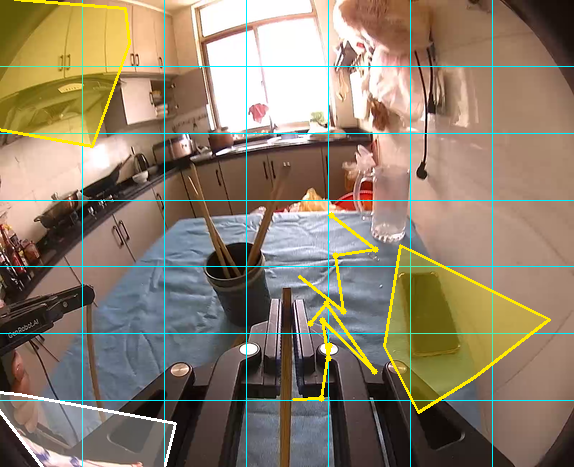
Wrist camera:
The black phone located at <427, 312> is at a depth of 0.267 meters.
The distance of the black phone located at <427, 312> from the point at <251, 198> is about 1.503 meters.
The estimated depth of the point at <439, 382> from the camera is 0.182 meters.
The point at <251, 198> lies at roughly 1.621 meters from the camera.
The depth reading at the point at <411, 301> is 0.294 meters.
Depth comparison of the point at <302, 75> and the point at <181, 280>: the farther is the point at <302, 75>.
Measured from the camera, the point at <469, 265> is 0.359 meters away.
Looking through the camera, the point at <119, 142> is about 1.383 meters away.
